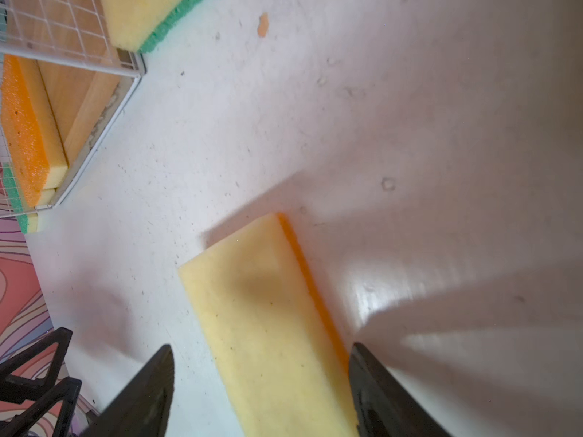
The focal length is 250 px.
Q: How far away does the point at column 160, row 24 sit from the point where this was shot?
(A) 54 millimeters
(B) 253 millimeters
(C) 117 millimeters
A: (C)
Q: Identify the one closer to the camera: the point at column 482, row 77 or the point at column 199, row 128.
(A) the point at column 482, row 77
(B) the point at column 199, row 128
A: (A)
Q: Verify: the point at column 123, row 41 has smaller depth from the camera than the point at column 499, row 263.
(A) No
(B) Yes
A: (A)
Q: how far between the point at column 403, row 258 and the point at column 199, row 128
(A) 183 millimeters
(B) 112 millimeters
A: (B)
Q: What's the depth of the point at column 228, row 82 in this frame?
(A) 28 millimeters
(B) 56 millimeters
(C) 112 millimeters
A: (C)
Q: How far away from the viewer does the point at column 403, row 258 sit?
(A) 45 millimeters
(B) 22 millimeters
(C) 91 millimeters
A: (C)
